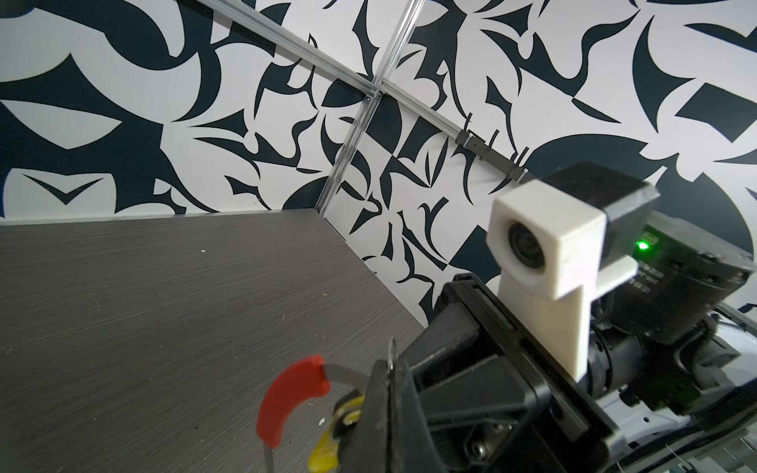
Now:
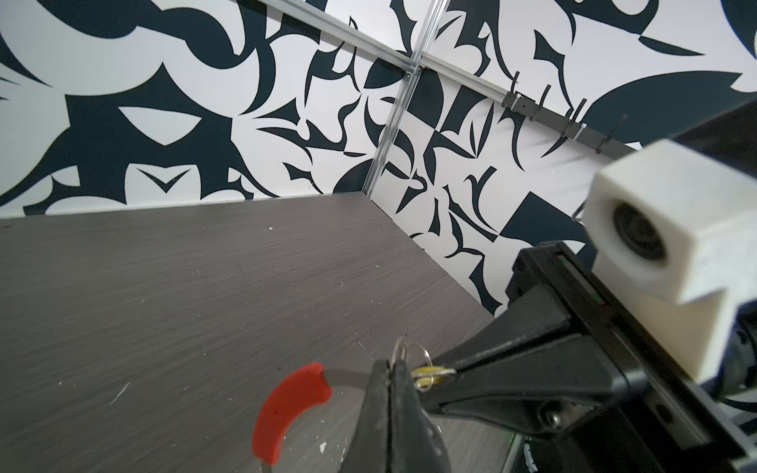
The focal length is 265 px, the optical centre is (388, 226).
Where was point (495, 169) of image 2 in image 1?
[447, 200]
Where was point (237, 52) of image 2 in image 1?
[173, 54]
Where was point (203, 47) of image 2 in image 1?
[129, 44]
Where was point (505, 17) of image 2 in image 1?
[462, 59]
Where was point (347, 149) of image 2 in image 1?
[300, 165]
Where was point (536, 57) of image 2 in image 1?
[487, 101]
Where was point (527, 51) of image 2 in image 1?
[480, 94]
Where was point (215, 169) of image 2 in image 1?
[136, 179]
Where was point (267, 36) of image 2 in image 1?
[213, 41]
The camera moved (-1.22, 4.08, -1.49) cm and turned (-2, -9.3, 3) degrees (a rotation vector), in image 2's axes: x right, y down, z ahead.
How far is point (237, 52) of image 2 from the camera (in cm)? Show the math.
In image 1: (173, 54)
Lens distortion: small, but non-square pixels can throw off triangulation
Estimated depth ≈ 50.8 cm
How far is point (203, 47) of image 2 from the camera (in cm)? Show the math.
In image 1: (129, 44)
Lens distortion: small, but non-square pixels can throw off triangulation
Estimated depth ≈ 47.1 cm
